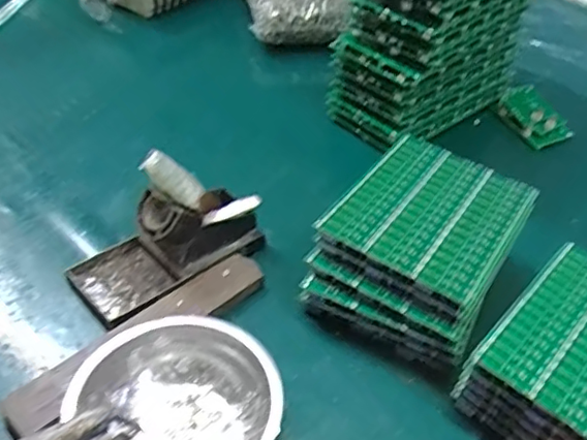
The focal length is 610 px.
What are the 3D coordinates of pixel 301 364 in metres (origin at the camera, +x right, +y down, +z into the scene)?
(0.006, 0.107, 0.452)

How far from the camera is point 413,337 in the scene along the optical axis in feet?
1.425

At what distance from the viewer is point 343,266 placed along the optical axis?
1.488 feet

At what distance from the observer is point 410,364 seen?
45.5 centimetres

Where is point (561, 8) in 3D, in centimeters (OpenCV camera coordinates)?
(42.2, -33.3, 93.3)

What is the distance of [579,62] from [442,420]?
61.7 centimetres

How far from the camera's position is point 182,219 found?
1.539 feet

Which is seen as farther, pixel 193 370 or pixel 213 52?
pixel 213 52

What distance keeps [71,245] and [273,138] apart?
0.606 meters

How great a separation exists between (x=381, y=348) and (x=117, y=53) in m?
0.597

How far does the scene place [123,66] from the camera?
0.878 metres

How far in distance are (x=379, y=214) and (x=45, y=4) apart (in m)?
0.584

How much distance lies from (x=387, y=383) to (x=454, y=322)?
70 millimetres

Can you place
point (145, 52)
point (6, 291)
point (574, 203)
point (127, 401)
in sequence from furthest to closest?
point (145, 52) > point (574, 203) > point (6, 291) > point (127, 401)

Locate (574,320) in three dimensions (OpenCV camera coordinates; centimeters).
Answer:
(19.5, 7.0, 41.2)

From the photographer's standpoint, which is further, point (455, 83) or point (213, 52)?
point (213, 52)

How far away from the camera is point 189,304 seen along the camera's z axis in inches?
18.52

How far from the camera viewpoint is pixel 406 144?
527 millimetres

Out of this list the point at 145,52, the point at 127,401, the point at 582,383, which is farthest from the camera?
the point at 145,52

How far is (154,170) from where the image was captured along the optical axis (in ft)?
1.551

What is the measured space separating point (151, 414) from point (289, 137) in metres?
0.733

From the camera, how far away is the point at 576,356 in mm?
391

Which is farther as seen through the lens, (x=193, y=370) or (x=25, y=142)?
(x=25, y=142)
